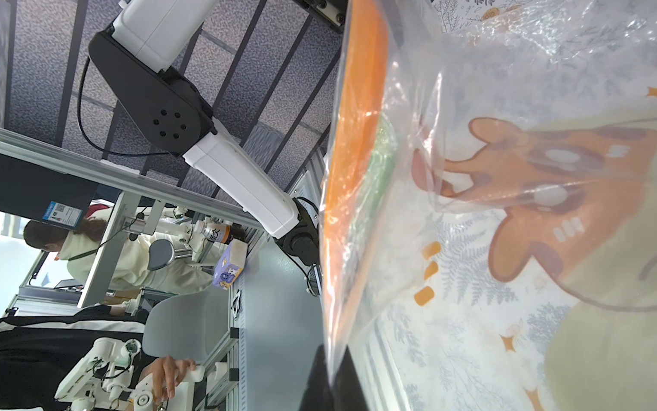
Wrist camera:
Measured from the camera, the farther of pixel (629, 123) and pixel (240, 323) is pixel (240, 323).
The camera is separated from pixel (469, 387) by 32.6 centimetres.
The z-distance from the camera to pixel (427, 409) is 35.7 centimetres.
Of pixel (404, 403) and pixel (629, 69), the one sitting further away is pixel (404, 403).
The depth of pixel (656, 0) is 28.9 centimetres.
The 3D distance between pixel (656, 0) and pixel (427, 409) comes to 48.2 centimetres.
